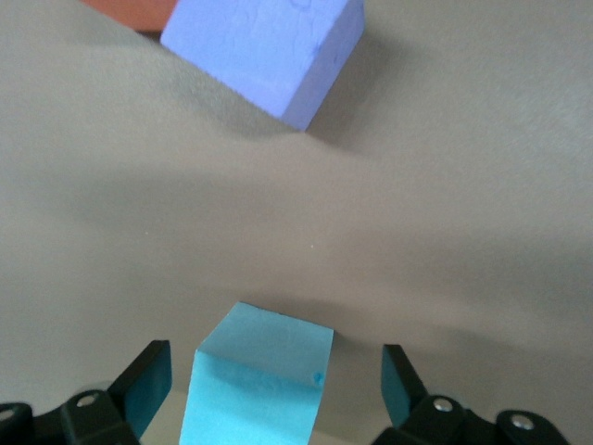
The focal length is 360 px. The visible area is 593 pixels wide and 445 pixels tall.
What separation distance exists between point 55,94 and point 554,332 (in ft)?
1.048

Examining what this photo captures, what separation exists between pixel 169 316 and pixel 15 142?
0.150 metres

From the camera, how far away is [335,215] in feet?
0.657

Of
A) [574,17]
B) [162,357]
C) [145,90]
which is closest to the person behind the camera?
[162,357]

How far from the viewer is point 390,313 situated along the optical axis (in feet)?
0.672

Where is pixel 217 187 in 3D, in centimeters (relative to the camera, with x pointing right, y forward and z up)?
(-4.8, 21.0, 2.3)

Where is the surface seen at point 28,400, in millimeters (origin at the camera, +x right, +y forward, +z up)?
(-206, 270, -132)

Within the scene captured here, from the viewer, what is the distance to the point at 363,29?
0.586 ft

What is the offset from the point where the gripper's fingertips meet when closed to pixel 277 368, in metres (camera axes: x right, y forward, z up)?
(0.000, 0.003, -0.004)

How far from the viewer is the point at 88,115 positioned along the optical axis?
21.7cm

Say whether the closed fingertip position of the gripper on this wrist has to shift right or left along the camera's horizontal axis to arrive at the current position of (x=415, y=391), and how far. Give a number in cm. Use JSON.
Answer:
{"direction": "right", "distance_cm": 4.8}

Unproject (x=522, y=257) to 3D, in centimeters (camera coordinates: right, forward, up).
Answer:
(11.6, 18.6, -1.6)

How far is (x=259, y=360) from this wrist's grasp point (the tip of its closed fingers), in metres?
0.011

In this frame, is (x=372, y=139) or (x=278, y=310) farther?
(x=278, y=310)

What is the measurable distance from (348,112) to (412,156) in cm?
4.1

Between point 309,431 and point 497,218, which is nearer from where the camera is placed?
point 309,431

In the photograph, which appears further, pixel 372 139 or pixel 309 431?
pixel 372 139

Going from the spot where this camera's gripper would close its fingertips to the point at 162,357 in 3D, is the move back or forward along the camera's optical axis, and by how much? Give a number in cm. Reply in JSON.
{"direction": "back", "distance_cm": 2.2}

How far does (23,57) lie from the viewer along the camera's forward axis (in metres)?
0.218

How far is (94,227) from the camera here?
0.757ft

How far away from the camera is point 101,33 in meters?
0.207

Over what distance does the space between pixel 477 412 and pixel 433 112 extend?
170 mm

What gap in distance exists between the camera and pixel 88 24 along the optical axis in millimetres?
207

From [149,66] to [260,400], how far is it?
0.190m

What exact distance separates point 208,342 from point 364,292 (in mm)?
89

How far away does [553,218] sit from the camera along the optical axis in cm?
18.0

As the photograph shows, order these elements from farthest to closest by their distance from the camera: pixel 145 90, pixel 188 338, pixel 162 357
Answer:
pixel 188 338 → pixel 145 90 → pixel 162 357
